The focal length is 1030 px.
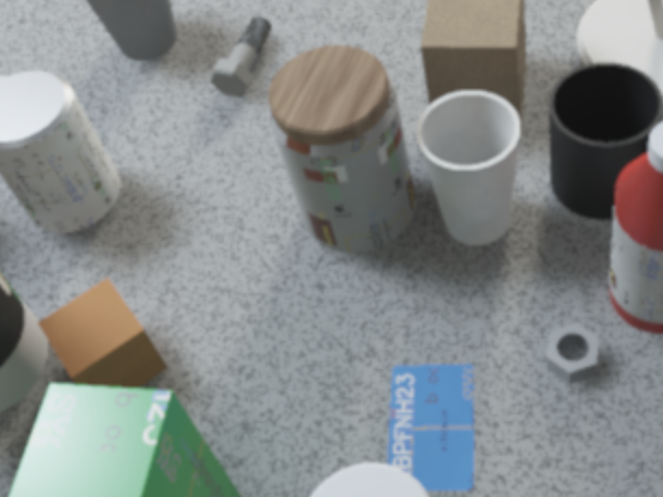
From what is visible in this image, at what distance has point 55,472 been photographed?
0.501 meters

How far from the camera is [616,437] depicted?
25.22 inches

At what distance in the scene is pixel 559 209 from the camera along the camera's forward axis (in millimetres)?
744

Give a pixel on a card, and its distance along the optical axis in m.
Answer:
[433, 424], 0.668 m

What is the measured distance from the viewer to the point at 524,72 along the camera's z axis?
0.817 m

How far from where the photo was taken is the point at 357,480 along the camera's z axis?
1.736 feet

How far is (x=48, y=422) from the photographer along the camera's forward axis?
1.696ft

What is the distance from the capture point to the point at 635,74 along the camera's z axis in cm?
69.8

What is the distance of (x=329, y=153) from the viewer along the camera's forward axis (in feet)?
2.158
